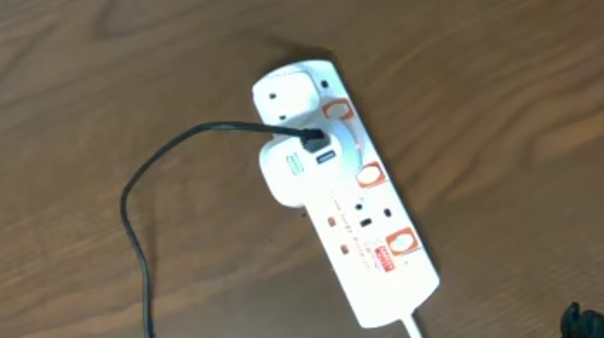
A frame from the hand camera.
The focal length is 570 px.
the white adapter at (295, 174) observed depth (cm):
39.6
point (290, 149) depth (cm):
39.7
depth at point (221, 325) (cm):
44.2
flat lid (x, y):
Not in frame
